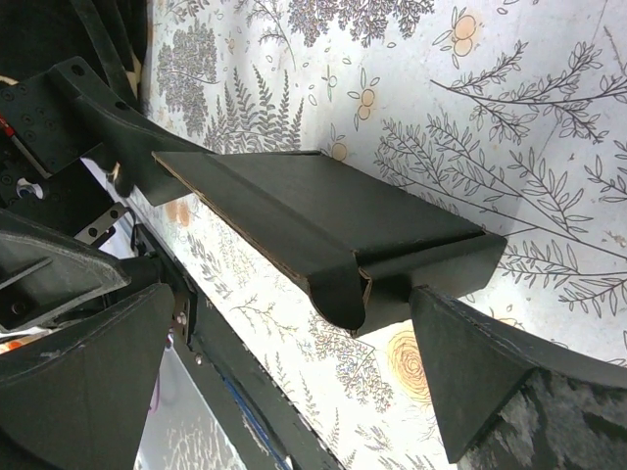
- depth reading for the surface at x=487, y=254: 0.174 m
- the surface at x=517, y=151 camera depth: 0.173 m
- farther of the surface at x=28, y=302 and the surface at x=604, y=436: The surface at x=28, y=302
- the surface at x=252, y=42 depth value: 0.316 m
